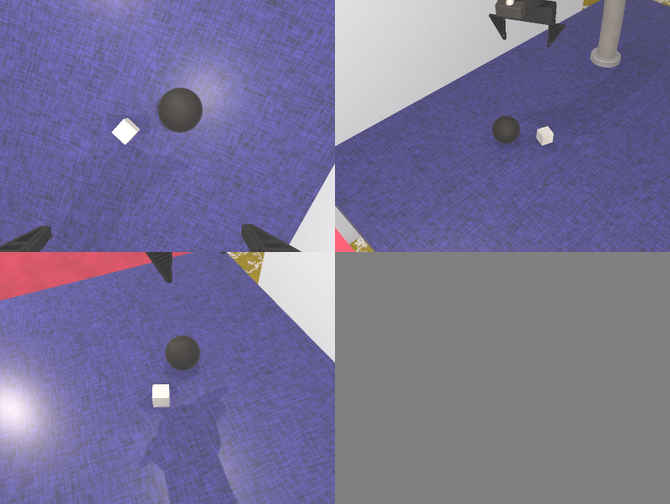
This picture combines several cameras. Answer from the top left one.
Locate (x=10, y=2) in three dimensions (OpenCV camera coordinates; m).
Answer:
(-0.256, -0.199, 0.323)

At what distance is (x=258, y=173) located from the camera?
33.5cm

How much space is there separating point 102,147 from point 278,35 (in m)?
0.337

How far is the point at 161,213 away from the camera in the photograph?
0.349 m

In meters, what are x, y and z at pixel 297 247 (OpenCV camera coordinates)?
(0.351, 0.329, 0.528)

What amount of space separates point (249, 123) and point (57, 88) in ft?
1.082

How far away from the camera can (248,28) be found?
31.3cm

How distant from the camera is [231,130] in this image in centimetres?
33.0

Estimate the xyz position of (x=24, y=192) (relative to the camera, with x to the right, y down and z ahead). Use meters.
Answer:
(-0.265, 0.124, 0.355)

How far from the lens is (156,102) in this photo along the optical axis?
0.330m

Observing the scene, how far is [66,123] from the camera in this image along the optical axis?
0.339 meters

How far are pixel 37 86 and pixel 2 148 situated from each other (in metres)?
0.133

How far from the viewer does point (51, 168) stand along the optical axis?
0.349 metres

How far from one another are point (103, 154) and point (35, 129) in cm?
12.9

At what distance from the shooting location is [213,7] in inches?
12.28

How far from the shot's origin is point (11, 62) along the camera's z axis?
0.332 meters
